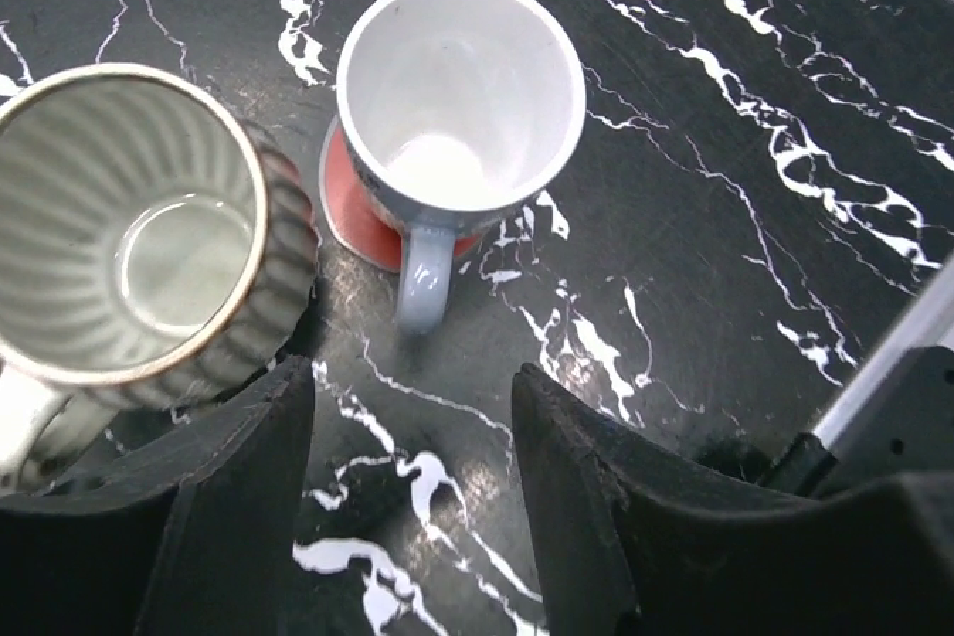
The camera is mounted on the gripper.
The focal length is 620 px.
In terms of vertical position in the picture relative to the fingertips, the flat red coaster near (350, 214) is further up.
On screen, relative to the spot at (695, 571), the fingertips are higher.
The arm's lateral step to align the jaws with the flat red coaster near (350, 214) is 26 millimeters left.
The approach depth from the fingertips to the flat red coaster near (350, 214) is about 106 millimeters.
